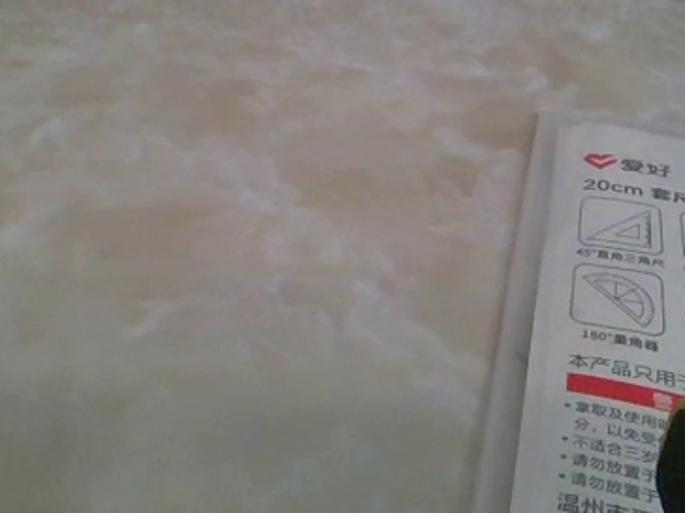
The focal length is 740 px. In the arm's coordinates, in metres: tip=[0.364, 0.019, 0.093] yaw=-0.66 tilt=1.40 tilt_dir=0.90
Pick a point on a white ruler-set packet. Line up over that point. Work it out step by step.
White ruler-set packet: at (655, 292)
Going straight down, the gripper lands: below the picture
Error right in the picture: about 0.109 m
Error up in the picture: about 0.093 m
Picture right, in the arm's axes = (cos(yaw), sin(yaw)) = (cos(-0.66), sin(-0.66)) = (0.790, -0.613)
Picture up, in the arm's axes = (-sin(yaw), cos(yaw)) = (0.613, 0.790)
Move = error right * picture right + error up * picture up = 0.109 * (0.790, -0.613) + 0.093 * (0.613, 0.790) = (0.143, 0.007) m
New position = tip + move = (0.364, 0.019) + (0.143, 0.007) = (0.507, 0.026) m
Length of the move = sqrt(0.143^2 + 0.007^2) = 0.143 m
Lined up already (within 0.02 m)? 0.143 >= 0.02, so no
